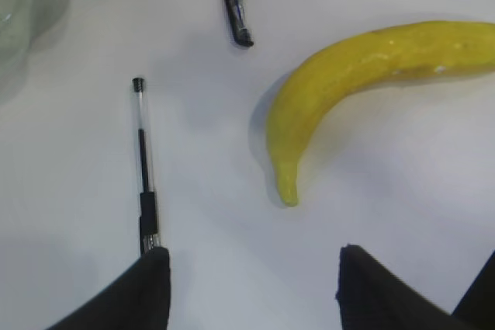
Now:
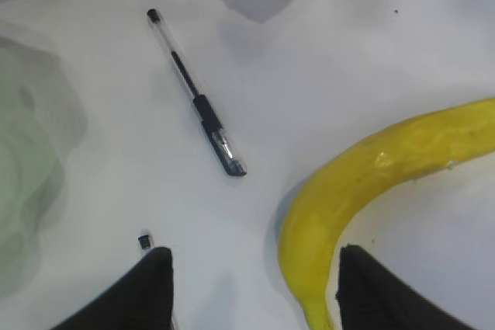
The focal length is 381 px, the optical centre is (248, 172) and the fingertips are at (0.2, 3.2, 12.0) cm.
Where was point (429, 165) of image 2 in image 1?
[422, 64]
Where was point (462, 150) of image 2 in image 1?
[453, 59]
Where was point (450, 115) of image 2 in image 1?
[452, 26]
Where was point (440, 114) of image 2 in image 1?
[443, 24]
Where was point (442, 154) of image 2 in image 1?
[435, 58]
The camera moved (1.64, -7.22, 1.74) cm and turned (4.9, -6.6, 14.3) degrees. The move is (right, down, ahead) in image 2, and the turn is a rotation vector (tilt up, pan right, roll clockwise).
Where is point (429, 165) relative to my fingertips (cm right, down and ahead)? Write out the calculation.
Same point in image 1: (422, 64)
Lens distortion: small
Corrected for the turn = (422, 64) rotated by (-4.9, 6.6, -14.3) degrees = (442, 47)
Parallax in y = 47 − 165 = -118 px
Pixels from centre = 47 − 172 = -125 px
Depth = (focal length × move down − pixels from centre × move ahead) / parallax = (381 × (-7.22) − (-125) × 1.74) / (-118) = (-2750.82 − (-217.5)) / (-118) = -2533.32 / (-118) = 21.5 cm
Right of the camera = (x − centre x) × depth / focal length = (429 − 248) × 21.5 / 381 = 10.2 cm
Down from the camera = (y − centre y) × depth / focal length = (165 − 172) × 21.5 / 381 = -0.4 cm
From the fingertips = (right, down, depth) − fingertips = (10.2, -0.4, 21.5) − (0.2, 3.2, 12.0) = (10.0, -3.6, 9.5) cm
Between the fingers? no
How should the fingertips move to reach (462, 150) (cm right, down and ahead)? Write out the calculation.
Same point in image 1: (453, 59)
Lens distortion: small
Corrected for the turn = (453, 59) rotated by (-4.9, 6.6, -14.3) degrees = (474, 33)
Parallax in y = 33 − 150 = -117 px
Pixels from centre = 33 − 172 = -139 px
Depth = (focal length × move down − pixels from centre × move ahead) / parallax = (381 × (-7.22) − (-139) × 1.74) / (-117) = (-2750.82 − (-241.86)) / (-117) = -2508.96 / (-117) = 21.4 cm
Right of the camera = (x − centre x) × depth / focal length = (462 − 248) × 21.4 / 381 = 12.0 cm
Down from the camera = (y − centre y) × depth / focal length = (150 − 172) × 21.4 / 381 = -1.2 cm
From the fingertips = (right, down, depth) − fingertips = (12.0, -1.2, 21.4) − (0.2, 3.2, 12.0) = (11.8, -4.4, 9.4) cm
Between the fingers? no
